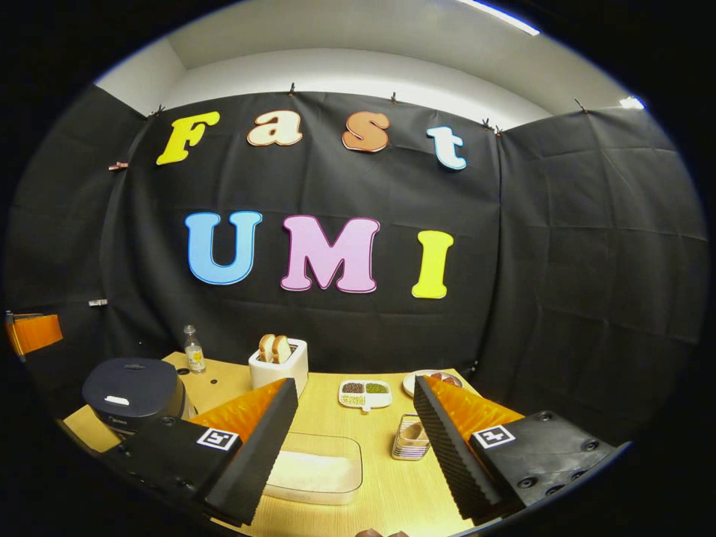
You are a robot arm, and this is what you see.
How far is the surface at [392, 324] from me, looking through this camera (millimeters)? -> 914mm.
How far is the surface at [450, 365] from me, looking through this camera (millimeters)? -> 962mm.
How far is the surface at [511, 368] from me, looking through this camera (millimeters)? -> 830mm.
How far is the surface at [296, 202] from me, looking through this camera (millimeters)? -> 850mm.
